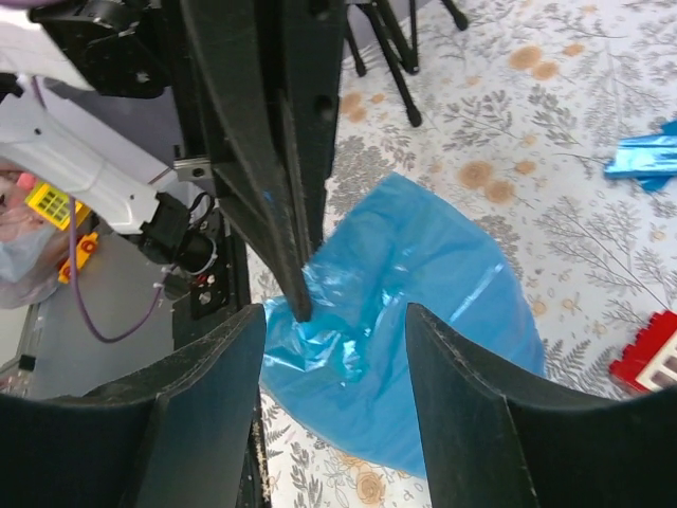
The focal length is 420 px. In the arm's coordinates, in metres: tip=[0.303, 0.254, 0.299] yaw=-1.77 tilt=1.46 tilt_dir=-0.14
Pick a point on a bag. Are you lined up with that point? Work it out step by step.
Bag: at (334, 369)
Going straight down, the gripper lands at: (363, 335)
Error right in the picture ≈ -0.015 m
Error up in the picture ≈ -0.011 m
Picture right, in the arm's axes = (cos(yaw), sin(yaw)) = (cos(-1.77), sin(-1.77)) = (-0.198, -0.980)
Picture up, in the arm's axes = (-sin(yaw), cos(yaw)) = (0.980, -0.198)
Move = error right × picture right + error up × picture up = -0.015 × (-0.198, -0.980) + (-0.011) × (0.980, -0.198) = (-0.008, 0.017) m
New position = tip + move = (0.303, 0.254) + (-0.008, 0.017) = (0.295, 0.271) m
Distance to move = √((-0.008)² + 0.017²) = 0.019 m
Lined up (within 0.02 m)? 0.019 < 0.02, so yes
